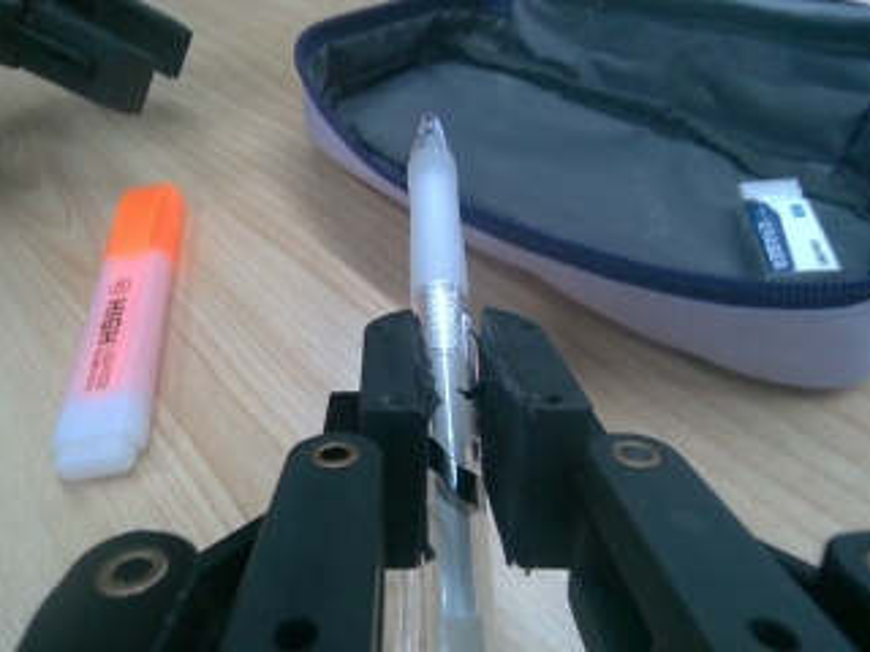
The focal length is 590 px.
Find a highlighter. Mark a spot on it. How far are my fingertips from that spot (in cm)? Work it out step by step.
Where the fingertips would meet: at (445, 359), depth ≈ 11.2 cm
Highlighter: at (104, 414), depth ≈ 16.4 cm
Forward = object depth - fingertip depth = 16.4 - 11.2 = 5.2 cm
Right of the fingertips ≈ -9.1 cm
Down from the fingertips ≈ 1.8 cm
Total distance = sqrt(forward^2 + right^2 + down^2) = sqrt(5.2^2 + (-9.1)^2 + 1.8^2) = 10.6 cm
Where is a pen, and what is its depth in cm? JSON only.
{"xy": [433, 183], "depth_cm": 11.7}
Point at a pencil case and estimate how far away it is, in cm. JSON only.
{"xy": [645, 115], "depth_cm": 23.5}
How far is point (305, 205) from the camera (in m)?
0.237
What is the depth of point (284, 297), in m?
0.205
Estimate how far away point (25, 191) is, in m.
0.264
